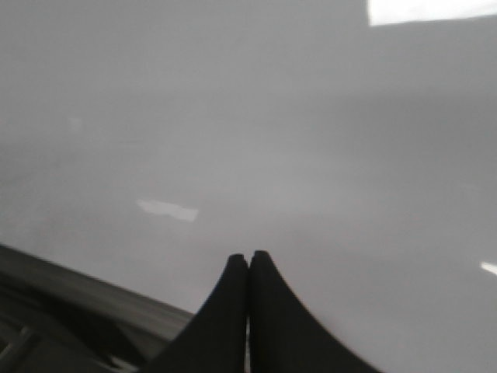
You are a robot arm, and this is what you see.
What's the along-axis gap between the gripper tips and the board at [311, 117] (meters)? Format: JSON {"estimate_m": 0.090}
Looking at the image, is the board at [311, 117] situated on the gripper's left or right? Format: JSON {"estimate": "right"}
